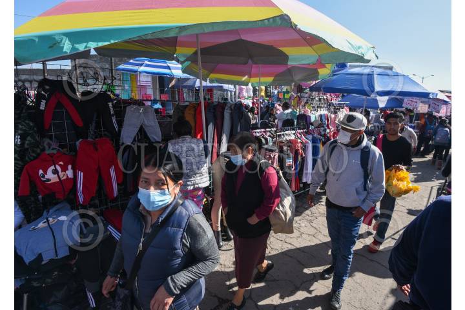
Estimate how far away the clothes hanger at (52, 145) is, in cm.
306.6
